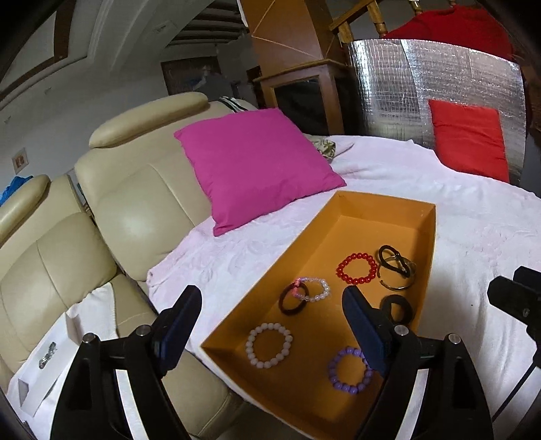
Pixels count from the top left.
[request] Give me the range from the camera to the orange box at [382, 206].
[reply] Around 345 millimetres.
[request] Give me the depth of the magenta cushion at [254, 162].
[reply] I'd estimate 508 millimetres.
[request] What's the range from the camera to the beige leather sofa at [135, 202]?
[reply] I'd say 477 millimetres.
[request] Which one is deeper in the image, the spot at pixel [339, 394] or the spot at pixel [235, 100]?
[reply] The more distant is the spot at pixel [235, 100].
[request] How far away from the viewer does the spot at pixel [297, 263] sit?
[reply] Close to 322 millimetres.
